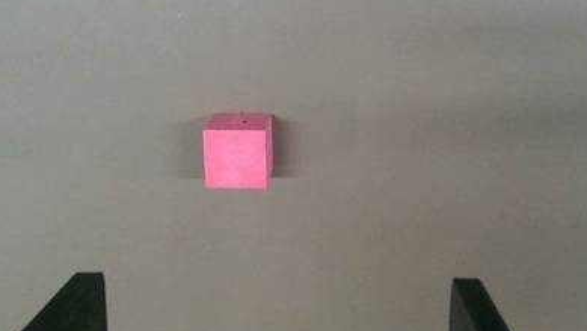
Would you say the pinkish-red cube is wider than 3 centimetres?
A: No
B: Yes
B
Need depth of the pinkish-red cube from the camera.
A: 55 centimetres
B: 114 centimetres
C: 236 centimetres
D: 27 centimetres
A
